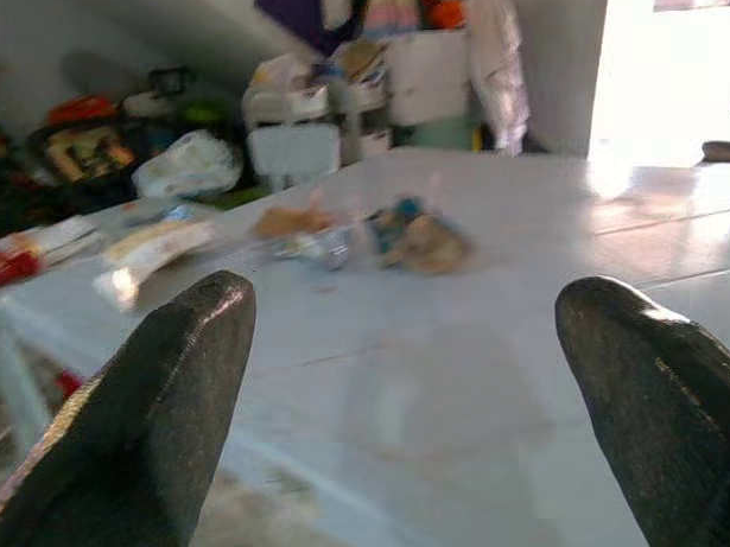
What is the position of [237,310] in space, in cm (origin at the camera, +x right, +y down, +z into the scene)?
(-2.4, 0.7, 9.1)

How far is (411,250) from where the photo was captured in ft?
1.349

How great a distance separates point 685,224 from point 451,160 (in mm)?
433

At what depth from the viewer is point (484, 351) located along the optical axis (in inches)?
11.87

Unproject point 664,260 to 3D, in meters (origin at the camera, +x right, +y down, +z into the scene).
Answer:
(0.252, -0.011, 0.408)

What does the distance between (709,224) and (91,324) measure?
56.4 centimetres

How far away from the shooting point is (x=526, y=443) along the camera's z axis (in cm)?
23.1

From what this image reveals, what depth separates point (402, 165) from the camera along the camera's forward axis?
0.843 meters

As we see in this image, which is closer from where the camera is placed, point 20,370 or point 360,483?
point 360,483

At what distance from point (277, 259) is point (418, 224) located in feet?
0.473

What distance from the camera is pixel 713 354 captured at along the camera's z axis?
0.068 meters

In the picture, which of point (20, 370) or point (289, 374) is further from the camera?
point (20, 370)

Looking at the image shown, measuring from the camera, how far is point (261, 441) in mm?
247

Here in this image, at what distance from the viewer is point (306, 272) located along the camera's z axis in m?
0.428

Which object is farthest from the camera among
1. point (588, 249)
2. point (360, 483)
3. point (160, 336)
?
point (588, 249)

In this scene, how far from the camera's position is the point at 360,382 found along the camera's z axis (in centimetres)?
28.4

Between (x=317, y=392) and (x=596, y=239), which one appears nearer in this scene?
(x=317, y=392)

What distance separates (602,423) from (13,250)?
54.64 inches

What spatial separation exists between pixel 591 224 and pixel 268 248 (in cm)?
33.0

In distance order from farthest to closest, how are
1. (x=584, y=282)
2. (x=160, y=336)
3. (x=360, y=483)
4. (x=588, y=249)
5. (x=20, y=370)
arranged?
(x=20, y=370)
(x=588, y=249)
(x=360, y=483)
(x=584, y=282)
(x=160, y=336)

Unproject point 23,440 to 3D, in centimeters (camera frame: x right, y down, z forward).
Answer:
(-81.8, 40.0, 116.3)

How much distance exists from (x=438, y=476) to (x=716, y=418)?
0.569 feet

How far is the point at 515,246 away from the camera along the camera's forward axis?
1.493ft
